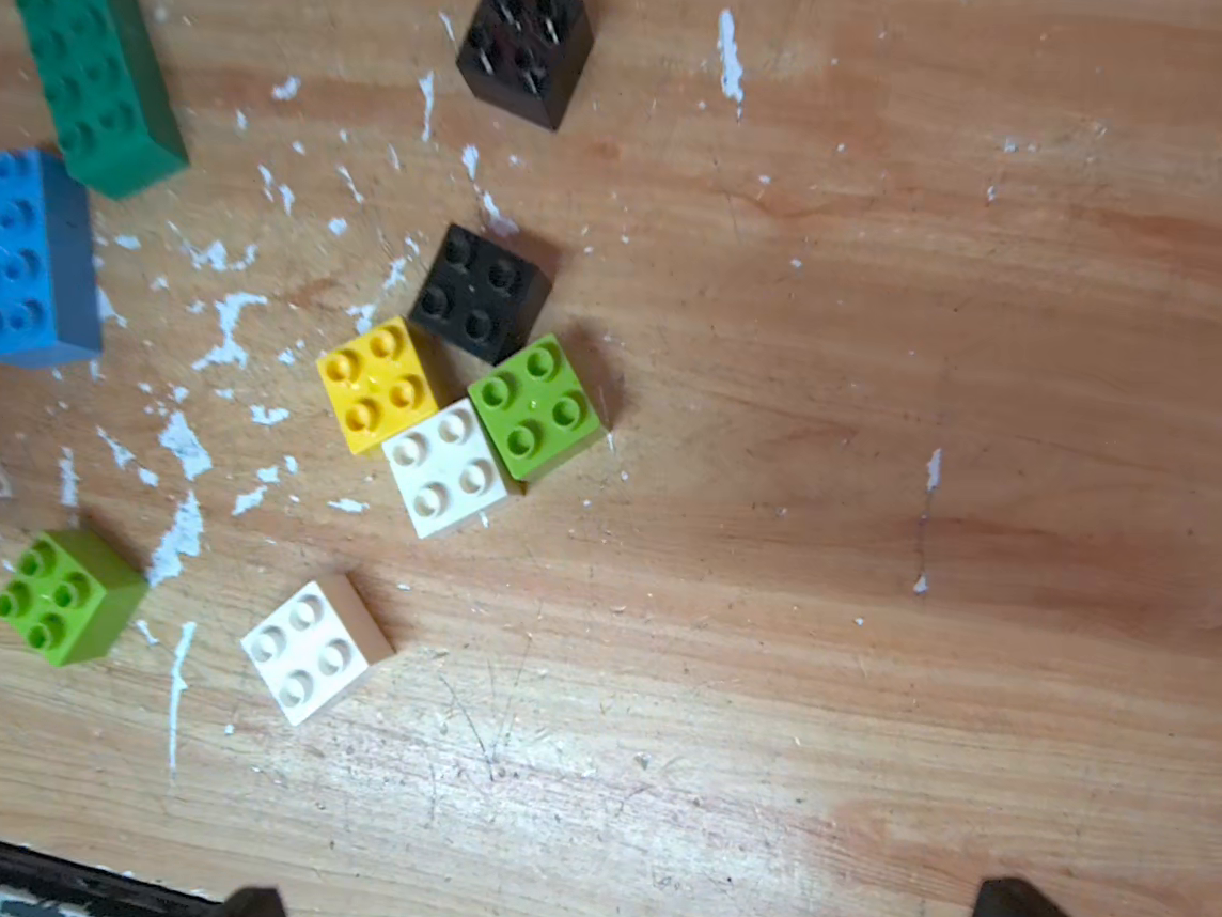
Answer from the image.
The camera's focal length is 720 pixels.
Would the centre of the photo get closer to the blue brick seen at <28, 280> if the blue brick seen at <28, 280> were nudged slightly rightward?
yes
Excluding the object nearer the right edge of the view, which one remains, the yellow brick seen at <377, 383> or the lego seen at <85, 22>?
the lego
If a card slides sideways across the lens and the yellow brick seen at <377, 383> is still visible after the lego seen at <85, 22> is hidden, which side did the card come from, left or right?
left
